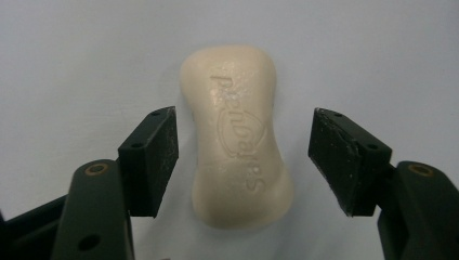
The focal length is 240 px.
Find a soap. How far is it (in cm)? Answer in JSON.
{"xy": [243, 185], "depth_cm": 10.7}
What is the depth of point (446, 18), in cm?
16.3
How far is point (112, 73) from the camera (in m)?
0.14
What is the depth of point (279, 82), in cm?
14.7
